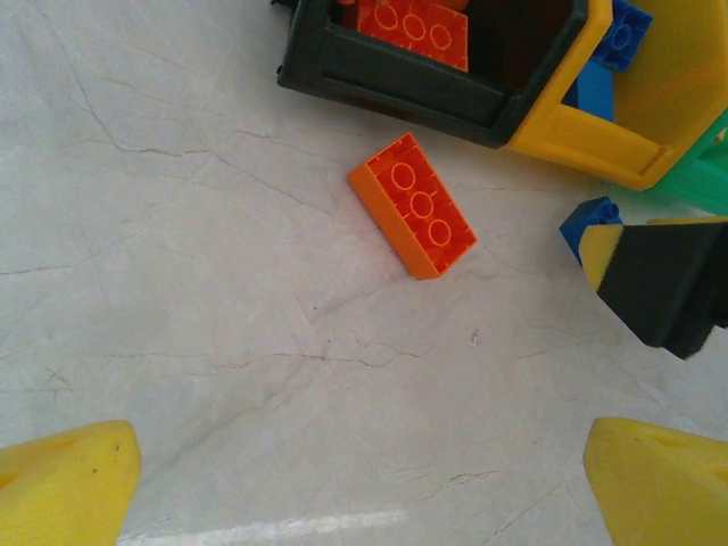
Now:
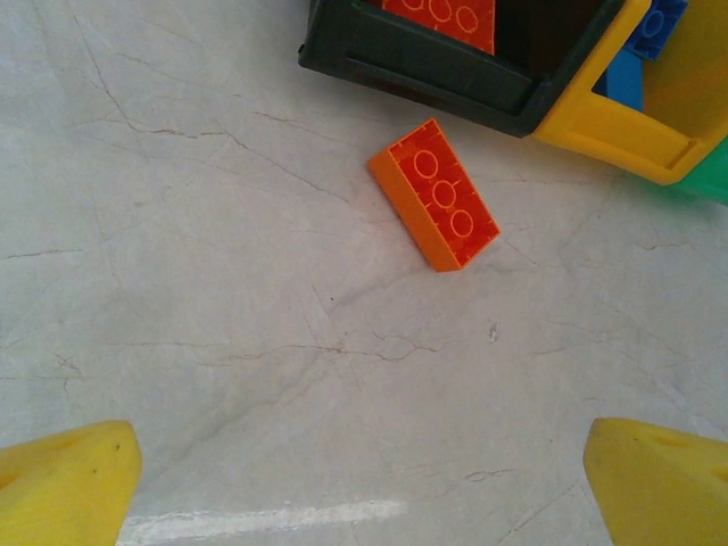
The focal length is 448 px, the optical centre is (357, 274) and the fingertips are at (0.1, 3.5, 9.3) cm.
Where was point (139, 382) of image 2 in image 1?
[127, 393]
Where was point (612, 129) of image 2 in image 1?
[583, 138]
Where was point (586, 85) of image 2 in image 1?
[555, 98]
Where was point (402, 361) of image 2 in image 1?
[385, 367]
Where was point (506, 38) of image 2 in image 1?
[480, 53]
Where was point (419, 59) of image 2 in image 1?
[392, 77]
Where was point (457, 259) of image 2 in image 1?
[436, 267]
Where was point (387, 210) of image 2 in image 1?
[368, 221]
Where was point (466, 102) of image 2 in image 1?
[441, 116]
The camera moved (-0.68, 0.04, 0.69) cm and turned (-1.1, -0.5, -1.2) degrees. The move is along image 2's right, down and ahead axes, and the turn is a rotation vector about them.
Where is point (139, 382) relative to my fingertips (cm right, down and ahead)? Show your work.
Same point in image 1: (127, 393)
Lens distortion: small
Without the rotation = (127, 393) rotated by (1.1, 0.5, 1.2) degrees = (131, 379)
Disparity in x = 131 - 139 = -8 px, too small to triangulate
Depth by eye ≈ 16.1 cm
Right of the camera = (x - centre x) × depth / focal length = (139 - 357) × 16.1 / 448 = -7.8 cm
Down from the camera = (y - centre y) × depth / focal length = (382 - 274) × 16.1 / 448 = 3.9 cm
From the fingertips = (right, down, depth) - fingertips = (-7.8, 3.9, 16.1) - (0.1, 3.5, 9.3) = (-7.9, 0.4, 6.8) cm
Would the fingertips close on that exact spot? no
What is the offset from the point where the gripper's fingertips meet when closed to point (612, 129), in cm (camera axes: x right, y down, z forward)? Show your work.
Same point in image 1: (583, 138)
Lens distortion: small
Without the rotation = (583, 138) rotated by (1.1, 0.5, 1.2) degrees = (592, 133)
Disparity in x = 592 - 612 = -20 px
Pixels from centre = 592 - 357 = 235 px
Depth = (focal length × move right - pixels from centre × move ahead) / disparity = (448 × (-0.68) - 235 × 0.69) / (-20) = (-304.64 - 162.15) / (-20) = -466.79 / (-20) = 23.3 cm
Right of the camera ≈ 13.4 cm
Down from the camera ≈ -7.7 cm
From the fingertips = (right, down, depth) - fingertips = (13.4, -7.7, 23.3) - (0.1, 3.5, 9.3) = (13.3, -11.2, 14.0) cm
Would the fingertips close on that exact spot? no
